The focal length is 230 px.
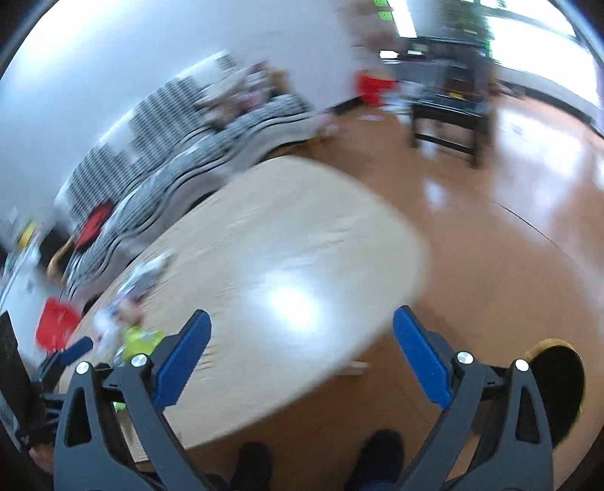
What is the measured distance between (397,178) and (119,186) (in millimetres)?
1600

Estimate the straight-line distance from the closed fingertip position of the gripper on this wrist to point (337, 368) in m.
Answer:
0.127

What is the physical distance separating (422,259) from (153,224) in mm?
1008

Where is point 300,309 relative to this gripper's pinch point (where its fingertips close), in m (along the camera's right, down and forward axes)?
(-0.005, 0.038, 0.142)

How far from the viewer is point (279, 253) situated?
0.344 meters

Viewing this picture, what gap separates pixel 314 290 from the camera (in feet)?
0.921

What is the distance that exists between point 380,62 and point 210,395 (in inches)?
101.05

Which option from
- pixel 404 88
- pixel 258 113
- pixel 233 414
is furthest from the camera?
pixel 404 88

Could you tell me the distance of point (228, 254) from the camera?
0.388 meters

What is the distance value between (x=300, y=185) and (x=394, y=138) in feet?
3.786

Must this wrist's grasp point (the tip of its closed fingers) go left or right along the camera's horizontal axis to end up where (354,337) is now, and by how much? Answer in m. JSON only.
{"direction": "right", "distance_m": 0.052}

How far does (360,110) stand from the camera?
1.737m

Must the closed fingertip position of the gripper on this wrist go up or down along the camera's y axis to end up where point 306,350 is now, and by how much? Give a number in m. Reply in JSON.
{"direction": "down", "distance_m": 0.076}

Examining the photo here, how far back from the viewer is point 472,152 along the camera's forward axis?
84.4 cm

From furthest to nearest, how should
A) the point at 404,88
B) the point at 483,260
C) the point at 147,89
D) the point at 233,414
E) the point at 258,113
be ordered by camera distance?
the point at 404,88 > the point at 147,89 > the point at 258,113 > the point at 483,260 > the point at 233,414

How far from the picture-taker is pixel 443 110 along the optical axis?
0.842m

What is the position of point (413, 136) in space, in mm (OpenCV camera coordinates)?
(627, -628, 1111)

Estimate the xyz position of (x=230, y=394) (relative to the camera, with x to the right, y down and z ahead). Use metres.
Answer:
(-0.086, 0.174, 0.225)

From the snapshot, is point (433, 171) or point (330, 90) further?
point (330, 90)

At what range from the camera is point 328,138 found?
1546 mm

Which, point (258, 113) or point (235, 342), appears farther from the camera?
point (258, 113)

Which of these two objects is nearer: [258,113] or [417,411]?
[417,411]

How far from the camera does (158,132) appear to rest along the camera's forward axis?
1080 mm

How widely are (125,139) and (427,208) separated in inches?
66.78

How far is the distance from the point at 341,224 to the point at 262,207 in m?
0.177

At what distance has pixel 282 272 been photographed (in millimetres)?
317

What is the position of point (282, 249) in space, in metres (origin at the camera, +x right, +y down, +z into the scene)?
(-0.032, 0.003, 0.348)
